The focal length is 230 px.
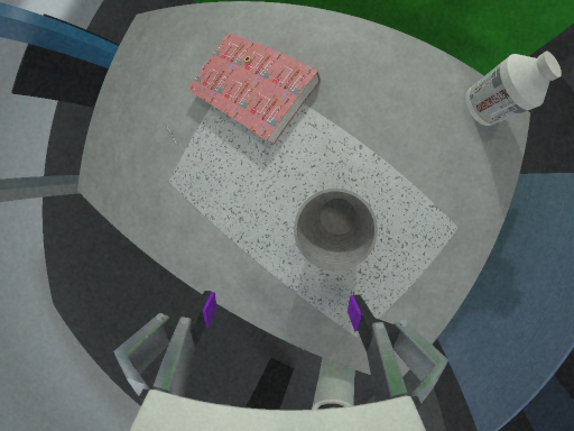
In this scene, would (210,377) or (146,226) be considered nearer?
(146,226)

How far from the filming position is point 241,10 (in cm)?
31.0

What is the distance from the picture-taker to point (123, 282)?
1.782 metres

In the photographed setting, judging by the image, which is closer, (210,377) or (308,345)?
(308,345)

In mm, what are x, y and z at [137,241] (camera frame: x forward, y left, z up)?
(435, 340, -60)

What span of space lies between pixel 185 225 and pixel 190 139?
0.156 metres

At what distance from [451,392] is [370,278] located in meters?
2.033

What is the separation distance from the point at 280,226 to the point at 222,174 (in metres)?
0.128

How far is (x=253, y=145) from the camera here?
0.338m

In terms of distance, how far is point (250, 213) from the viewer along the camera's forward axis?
1.162 ft

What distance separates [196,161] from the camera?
0.367 metres

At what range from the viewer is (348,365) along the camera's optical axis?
1.145 ft

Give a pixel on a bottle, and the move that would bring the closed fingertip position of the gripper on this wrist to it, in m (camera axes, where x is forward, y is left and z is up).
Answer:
(499, 94), offset (0.024, -0.267, 0.207)

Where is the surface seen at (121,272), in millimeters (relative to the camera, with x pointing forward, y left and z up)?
(1769, 1624, -556)

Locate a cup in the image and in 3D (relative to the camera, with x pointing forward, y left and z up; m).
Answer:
(335, 229), at (0.320, -0.070, -0.020)

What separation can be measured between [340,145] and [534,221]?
0.577 meters

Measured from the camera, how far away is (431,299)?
299 millimetres

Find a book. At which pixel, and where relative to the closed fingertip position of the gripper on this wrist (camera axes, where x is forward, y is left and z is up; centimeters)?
[255, 85], offset (15.2, 4.4, 24.6)

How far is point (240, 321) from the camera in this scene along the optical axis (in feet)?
4.803

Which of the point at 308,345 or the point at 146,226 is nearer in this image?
the point at 308,345
